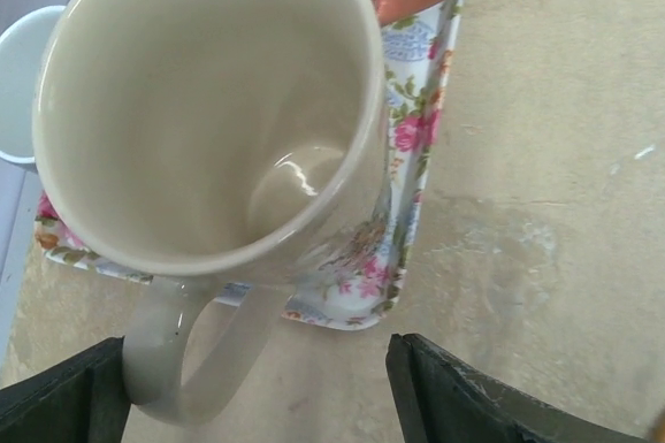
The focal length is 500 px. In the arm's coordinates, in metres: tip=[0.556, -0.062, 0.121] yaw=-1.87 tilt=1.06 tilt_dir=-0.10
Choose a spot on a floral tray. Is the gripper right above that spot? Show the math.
Floral tray: pixel (345, 303)
Where the gripper would land: (342, 355)
Offset right in the picture: about 0.003 m
Offset up in the picture: about 0.025 m
Picture right, in the arm's axes = (cos(yaw), sin(yaw)) = (cos(-1.87), sin(-1.87)) = (-0.295, -0.956)
Picture up, in the arm's axes = (-sin(yaw), cos(yaw)) = (0.956, -0.295)
Move = offset right * picture right + offset up * picture up = 0.003 * (-0.295, -0.956) + 0.025 * (0.956, -0.295) = (0.023, -0.010) m
Goal = tip + move = (0.556, -0.062) + (0.023, -0.010) = (0.579, -0.072) m
Distance to move = sqrt(0.023^2 + (-0.010)^2) = 0.025 m
Lined up (within 0.02 m)? 0.025 >= 0.02, so no
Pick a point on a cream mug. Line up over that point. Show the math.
Cream mug: pixel (209, 117)
Where the gripper would land: (342, 355)
Offset right in the picture: about -0.020 m
Offset up in the picture: about 0.079 m
Picture right, in the arm's axes = (cos(yaw), sin(yaw)) = (cos(-1.87), sin(-1.87)) = (-0.295, -0.956)
Picture up, in the arm's axes = (-sin(yaw), cos(yaw)) = (0.956, -0.295)
Move = offset right * picture right + offset up * picture up = -0.020 * (-0.295, -0.956) + 0.079 * (0.956, -0.295) = (0.081, -0.004) m
Goal = tip + move = (0.556, -0.062) + (0.081, -0.004) = (0.637, -0.066) m
Distance to move = sqrt(0.081^2 + (-0.004)^2) = 0.081 m
Lined up already (within 0.02 m)? 0.081 >= 0.02, so no
